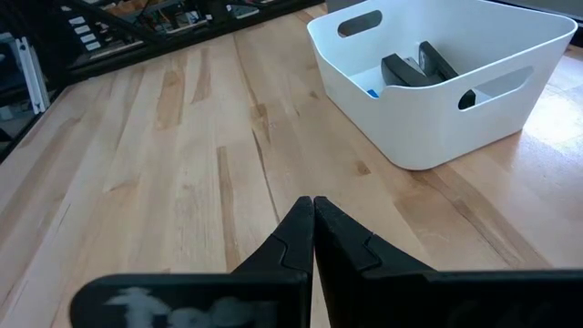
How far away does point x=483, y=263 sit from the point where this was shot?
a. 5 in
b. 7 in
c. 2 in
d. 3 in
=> b. 7 in
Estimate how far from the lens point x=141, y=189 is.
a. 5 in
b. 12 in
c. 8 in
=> b. 12 in
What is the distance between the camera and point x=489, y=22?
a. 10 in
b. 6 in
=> a. 10 in
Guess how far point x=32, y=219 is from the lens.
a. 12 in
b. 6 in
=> a. 12 in
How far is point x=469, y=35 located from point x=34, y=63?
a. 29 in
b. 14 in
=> a. 29 in
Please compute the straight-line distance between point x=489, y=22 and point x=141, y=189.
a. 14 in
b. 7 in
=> a. 14 in
